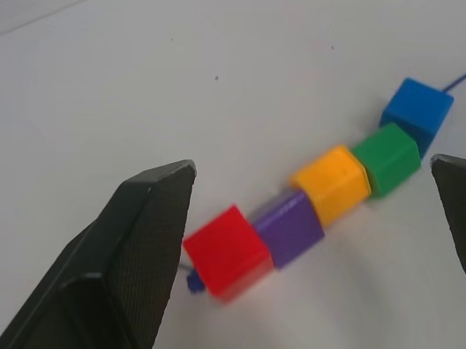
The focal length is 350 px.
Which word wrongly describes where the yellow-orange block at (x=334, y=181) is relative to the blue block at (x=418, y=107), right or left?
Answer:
right
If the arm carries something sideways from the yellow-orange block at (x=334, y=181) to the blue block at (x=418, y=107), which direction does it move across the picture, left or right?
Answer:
right
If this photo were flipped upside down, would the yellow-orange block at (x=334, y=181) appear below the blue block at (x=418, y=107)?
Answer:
no
